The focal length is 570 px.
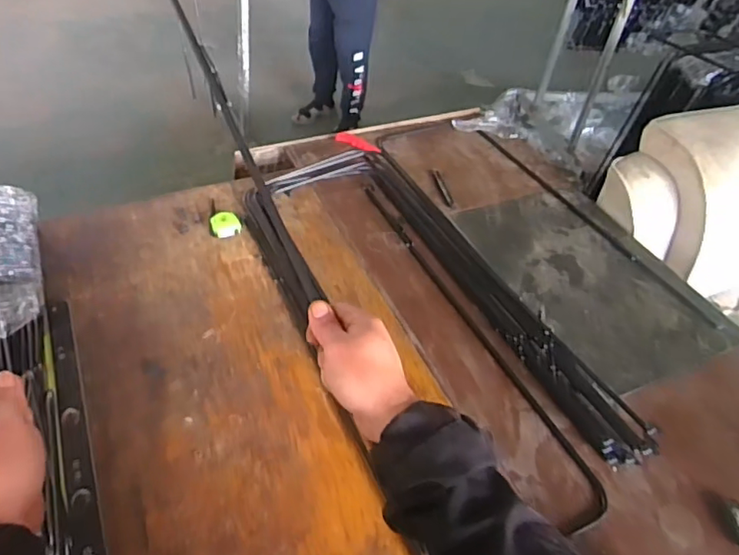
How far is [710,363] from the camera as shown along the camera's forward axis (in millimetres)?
1178

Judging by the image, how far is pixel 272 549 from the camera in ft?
2.733

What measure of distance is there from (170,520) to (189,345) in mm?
322

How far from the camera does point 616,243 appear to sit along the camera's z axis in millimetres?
1384

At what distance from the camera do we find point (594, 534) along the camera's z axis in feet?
2.935

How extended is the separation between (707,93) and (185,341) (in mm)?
1790

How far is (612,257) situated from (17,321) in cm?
124.5

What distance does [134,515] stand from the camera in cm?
83.7

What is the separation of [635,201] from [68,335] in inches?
52.81

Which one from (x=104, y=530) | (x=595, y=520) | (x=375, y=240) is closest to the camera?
(x=104, y=530)

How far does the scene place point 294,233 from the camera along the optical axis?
1285 millimetres

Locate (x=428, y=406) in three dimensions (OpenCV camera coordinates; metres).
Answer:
(0.049, 0.109, 0.490)

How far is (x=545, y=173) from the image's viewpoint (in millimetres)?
1577

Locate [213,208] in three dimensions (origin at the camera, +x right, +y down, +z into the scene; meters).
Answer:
(-0.365, -0.161, 1.306)

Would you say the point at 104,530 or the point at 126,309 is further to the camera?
the point at 126,309

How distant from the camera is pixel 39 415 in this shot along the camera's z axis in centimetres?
83.8

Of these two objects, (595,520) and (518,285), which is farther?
(518,285)

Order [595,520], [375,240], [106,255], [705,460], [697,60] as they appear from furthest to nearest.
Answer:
[697,60] > [375,240] > [106,255] > [705,460] > [595,520]

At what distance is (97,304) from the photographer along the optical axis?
3.606 feet

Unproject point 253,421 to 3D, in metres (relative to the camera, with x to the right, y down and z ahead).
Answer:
(-0.198, 0.246, 0.968)

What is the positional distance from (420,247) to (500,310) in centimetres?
24.9

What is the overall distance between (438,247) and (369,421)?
85.2 cm

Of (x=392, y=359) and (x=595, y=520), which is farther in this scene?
(x=595, y=520)
